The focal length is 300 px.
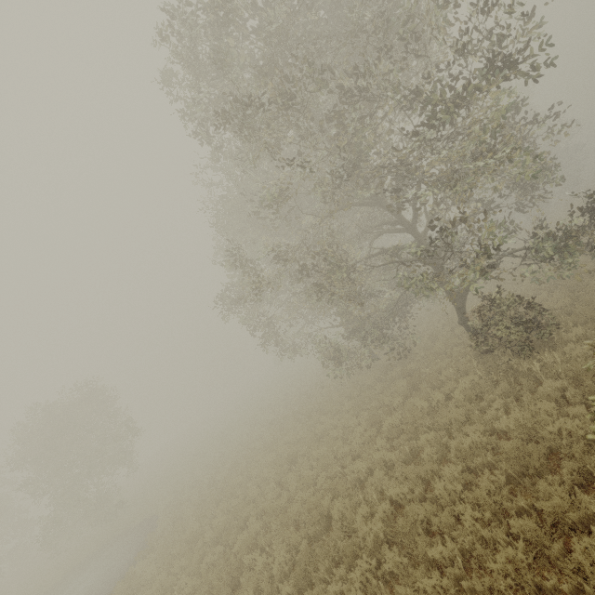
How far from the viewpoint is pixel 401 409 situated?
1215cm

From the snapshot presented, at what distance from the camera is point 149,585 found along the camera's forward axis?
11516 mm

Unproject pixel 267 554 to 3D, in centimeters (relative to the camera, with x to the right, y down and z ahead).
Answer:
(-90, 766, 886)

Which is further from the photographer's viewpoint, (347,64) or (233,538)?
(233,538)

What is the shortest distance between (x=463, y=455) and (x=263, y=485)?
8.74 meters

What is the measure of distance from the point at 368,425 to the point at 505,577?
7.74 m

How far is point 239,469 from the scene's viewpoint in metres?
16.9

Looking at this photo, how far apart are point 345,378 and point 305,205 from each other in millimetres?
11944

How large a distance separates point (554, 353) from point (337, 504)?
24.6 ft

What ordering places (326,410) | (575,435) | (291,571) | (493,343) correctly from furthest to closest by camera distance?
(326,410), (493,343), (291,571), (575,435)

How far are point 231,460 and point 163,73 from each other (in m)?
20.6

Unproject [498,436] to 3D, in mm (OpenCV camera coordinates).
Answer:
(5325, 3677, 7871)

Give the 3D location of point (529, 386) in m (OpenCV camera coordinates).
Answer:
(6.70, 2.56, 8.59)

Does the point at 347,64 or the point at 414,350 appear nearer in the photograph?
the point at 347,64

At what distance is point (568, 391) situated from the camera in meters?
7.27

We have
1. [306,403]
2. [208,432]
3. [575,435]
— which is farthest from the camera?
[208,432]

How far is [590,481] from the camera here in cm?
549

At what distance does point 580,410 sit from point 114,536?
93.4 ft

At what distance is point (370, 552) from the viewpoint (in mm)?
6535

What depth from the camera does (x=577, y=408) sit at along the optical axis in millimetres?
6641

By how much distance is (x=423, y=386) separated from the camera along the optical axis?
12.0 meters

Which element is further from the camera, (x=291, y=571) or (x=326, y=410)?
(x=326, y=410)
